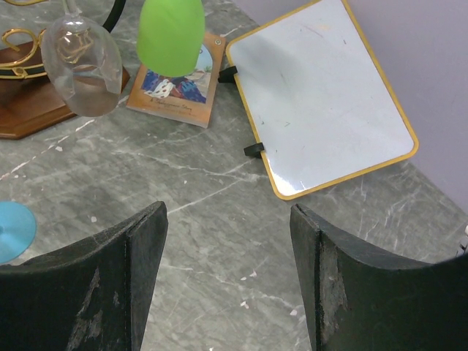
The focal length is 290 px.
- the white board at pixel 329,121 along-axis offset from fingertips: 25.4 centimetres
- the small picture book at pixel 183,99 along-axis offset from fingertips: 30.7 centimetres
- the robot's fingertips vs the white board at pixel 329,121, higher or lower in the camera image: lower
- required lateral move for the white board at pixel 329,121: right
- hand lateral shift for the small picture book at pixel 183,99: 8.9 centimetres left
